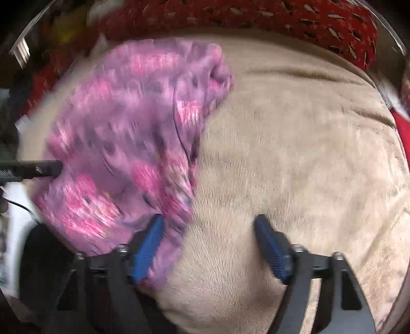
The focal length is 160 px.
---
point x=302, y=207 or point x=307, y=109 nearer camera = Point x=302, y=207.
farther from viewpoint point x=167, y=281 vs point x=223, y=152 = Point x=223, y=152.
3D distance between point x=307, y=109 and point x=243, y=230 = 14 cm.
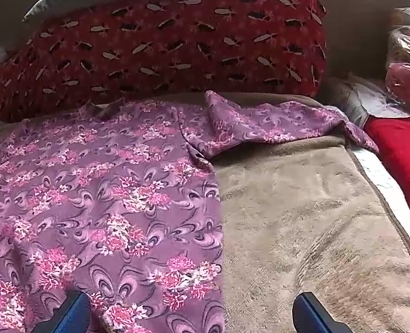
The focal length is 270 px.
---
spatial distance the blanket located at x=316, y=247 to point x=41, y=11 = 75 cm.
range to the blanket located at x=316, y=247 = 26 cm.
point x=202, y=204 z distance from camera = 31 cm.
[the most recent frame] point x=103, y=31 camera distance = 58 cm.
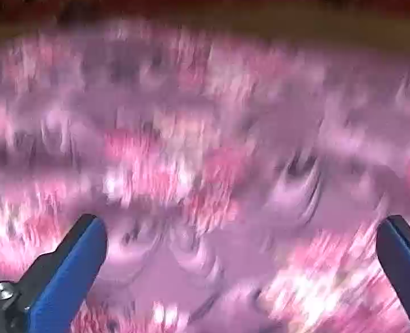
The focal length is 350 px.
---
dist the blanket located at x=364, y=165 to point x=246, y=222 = 6 cm.
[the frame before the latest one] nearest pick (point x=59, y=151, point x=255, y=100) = Point x=59, y=151.
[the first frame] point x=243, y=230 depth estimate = 10 cm.
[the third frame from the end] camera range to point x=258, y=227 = 9 cm.
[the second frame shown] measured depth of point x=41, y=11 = 50 cm.
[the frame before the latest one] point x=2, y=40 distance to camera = 72 cm.
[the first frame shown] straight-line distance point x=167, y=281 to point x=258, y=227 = 7 cm.
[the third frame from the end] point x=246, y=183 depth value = 11 cm.
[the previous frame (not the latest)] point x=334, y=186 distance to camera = 32 cm.
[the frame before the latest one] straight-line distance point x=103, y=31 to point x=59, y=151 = 35 cm.
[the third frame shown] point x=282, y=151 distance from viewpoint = 16 cm.
